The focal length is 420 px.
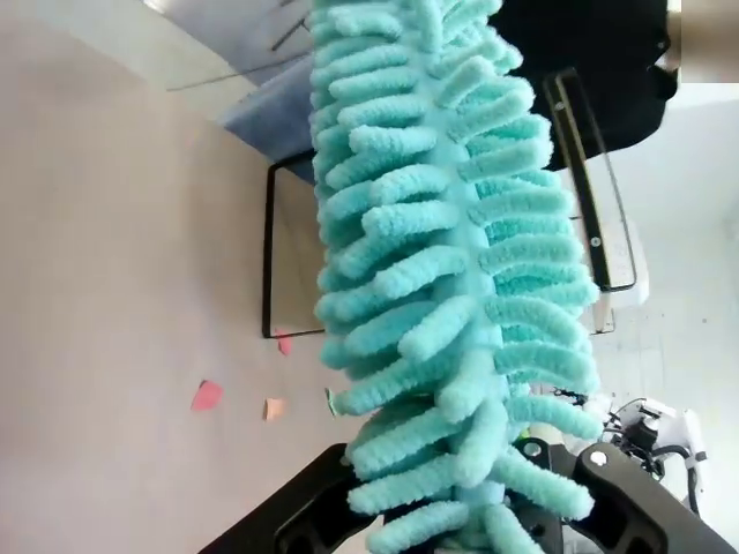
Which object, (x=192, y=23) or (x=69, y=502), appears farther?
(x=192, y=23)

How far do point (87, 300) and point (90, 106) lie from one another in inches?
6.72

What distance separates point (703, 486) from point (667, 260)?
276.3cm

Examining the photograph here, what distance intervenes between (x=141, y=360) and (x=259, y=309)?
6.11 inches

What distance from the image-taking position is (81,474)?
23.7 cm

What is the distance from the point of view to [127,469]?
273 mm

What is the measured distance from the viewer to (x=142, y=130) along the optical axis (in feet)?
1.101

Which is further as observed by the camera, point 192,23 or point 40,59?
point 192,23

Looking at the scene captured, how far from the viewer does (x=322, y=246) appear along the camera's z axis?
1.857 ft

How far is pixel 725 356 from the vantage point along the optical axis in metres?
2.313

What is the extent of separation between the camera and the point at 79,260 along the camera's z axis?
27.1 centimetres

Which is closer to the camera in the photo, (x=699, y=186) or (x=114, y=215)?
(x=114, y=215)

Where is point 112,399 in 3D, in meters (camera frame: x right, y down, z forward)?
(-0.203, 0.092, 0.278)

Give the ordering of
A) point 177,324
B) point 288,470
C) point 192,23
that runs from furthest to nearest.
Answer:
point 192,23 → point 288,470 → point 177,324

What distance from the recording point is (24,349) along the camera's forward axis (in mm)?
221

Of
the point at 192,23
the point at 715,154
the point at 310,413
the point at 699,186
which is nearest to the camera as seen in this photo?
the point at 310,413

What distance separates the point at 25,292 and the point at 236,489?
268 millimetres

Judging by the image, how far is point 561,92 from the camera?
0.335 metres

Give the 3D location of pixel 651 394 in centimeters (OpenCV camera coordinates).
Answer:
(218.9, 86.0, 264.2)

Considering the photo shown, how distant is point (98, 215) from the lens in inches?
11.47

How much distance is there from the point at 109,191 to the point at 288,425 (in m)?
0.308

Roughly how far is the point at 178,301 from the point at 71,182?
5.70 inches

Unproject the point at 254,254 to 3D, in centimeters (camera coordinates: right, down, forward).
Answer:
(-12.7, -3.2, 44.9)
